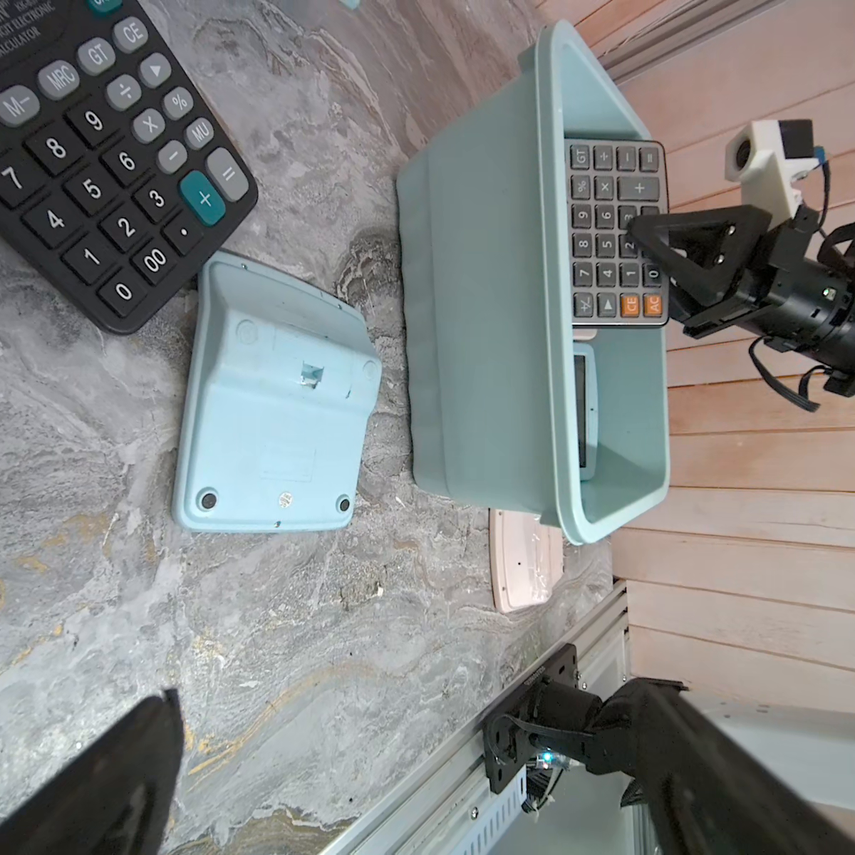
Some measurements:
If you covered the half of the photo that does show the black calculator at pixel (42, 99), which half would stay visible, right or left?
right
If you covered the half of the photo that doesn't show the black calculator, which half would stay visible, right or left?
left
